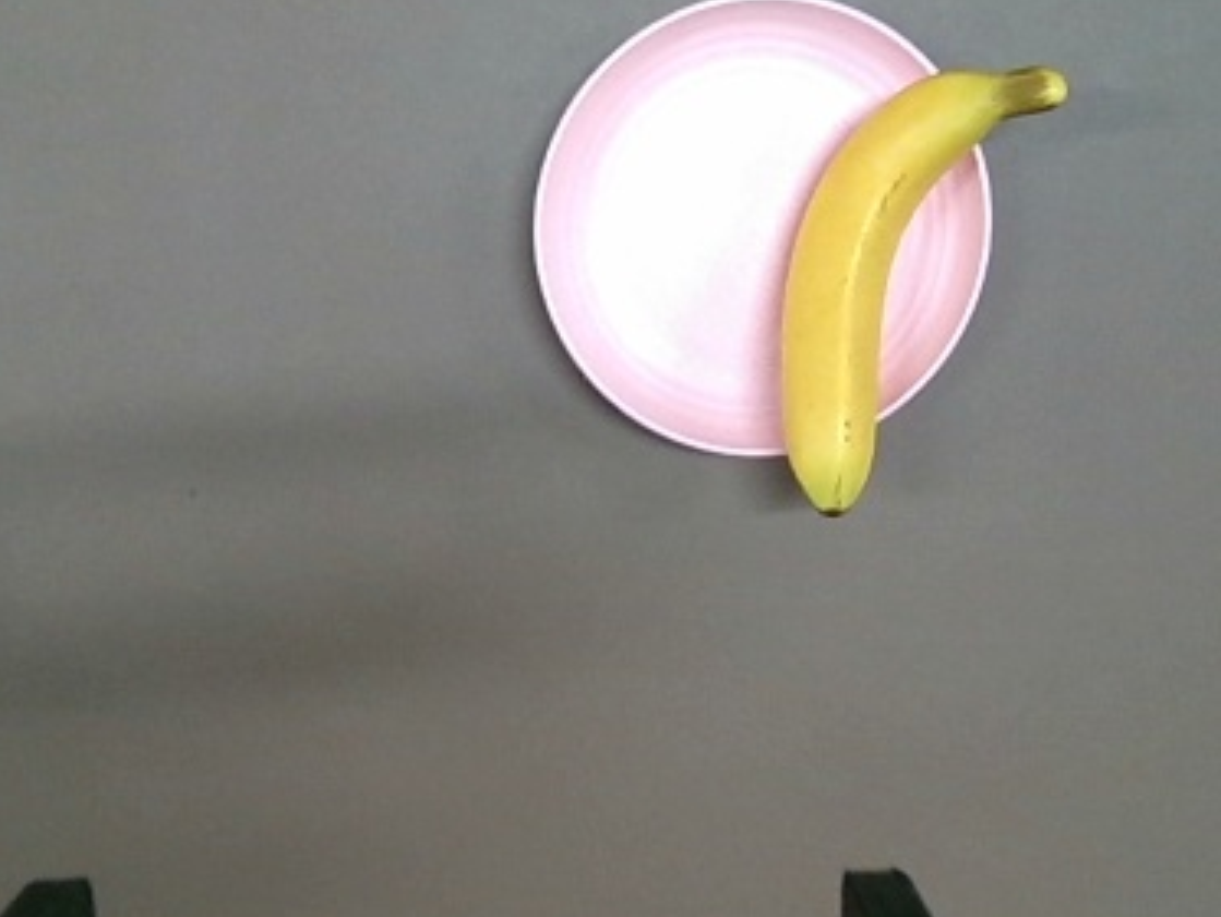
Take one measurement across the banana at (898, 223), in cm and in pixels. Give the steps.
True span ≈ 16.3 cm
Edges: (786, 442), (977, 72)
Apparent span = √((977 - 786)² + (442 - 72)²) = 416 px
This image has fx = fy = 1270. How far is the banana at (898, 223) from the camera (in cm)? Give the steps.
Depth = focal length × true span / apparent span = 1270 × 16.3 / 416 = 49.8 cm
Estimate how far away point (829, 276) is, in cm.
51.5
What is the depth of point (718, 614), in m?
0.592
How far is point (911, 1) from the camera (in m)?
0.546
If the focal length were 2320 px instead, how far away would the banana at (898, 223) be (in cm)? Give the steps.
Depth = focal length × true span / apparent span = 2320 × 16.3 / 416 = 90.9 cm
